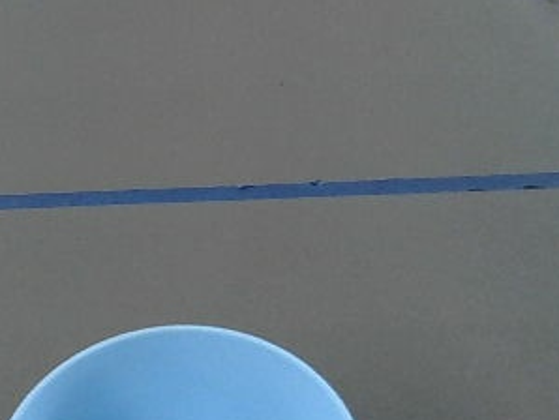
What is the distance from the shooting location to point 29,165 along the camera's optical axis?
387mm

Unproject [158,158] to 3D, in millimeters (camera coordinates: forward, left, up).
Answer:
(393, 54, 23)

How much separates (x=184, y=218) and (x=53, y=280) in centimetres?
6.2

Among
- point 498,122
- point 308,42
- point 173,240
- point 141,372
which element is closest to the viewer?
point 141,372

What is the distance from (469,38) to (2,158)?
24.4cm

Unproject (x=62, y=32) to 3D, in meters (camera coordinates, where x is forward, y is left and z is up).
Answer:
(0.477, 0.118, 0.097)

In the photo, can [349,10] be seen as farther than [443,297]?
Yes

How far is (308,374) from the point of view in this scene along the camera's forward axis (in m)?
0.192

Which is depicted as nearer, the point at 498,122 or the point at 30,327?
the point at 30,327

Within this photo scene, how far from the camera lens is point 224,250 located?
0.348 m

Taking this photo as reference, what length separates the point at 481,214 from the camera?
1.206 ft

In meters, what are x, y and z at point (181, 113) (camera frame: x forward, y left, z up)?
(0.420, 0.047, 0.046)

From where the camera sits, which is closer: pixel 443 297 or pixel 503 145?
pixel 443 297

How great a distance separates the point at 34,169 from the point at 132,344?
0.683 feet

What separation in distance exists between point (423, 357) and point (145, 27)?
261mm

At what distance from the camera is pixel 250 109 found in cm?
42.3

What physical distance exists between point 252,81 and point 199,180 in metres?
0.082

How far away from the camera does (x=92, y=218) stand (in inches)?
14.22

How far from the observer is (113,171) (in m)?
0.386

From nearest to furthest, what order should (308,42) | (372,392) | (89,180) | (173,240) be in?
(372,392) < (173,240) < (89,180) < (308,42)

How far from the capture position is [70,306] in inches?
12.70

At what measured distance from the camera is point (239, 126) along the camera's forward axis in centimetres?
41.3

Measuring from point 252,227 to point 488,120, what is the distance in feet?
0.421
